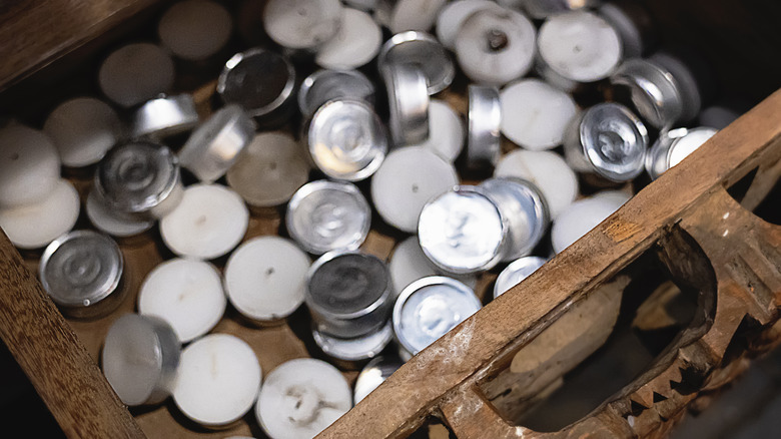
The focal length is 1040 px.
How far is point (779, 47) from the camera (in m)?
0.47
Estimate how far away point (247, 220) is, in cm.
47.3
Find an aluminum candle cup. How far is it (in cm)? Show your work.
Position in the image: (140, 359)
Opposite edges: (136, 314), (144, 403)
Size in the image = √((144 − 136)² + (403 − 314)²) = 89 px
Physical size ≈ 3.7 cm
Depth = focal length × physical size / size in the image = 1040 × 3.7 / 89 = 43.2 cm
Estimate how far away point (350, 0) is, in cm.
50.8
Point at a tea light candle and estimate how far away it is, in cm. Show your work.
Position in the image: (217, 380)
Opposite edges: (197, 422), (236, 338)
Size in the image = √((236 − 197)² + (422 − 338)²) = 93 px
Physical size ≈ 3.9 cm
Depth = focal length × physical size / size in the image = 1040 × 3.9 / 93 = 43.6 cm
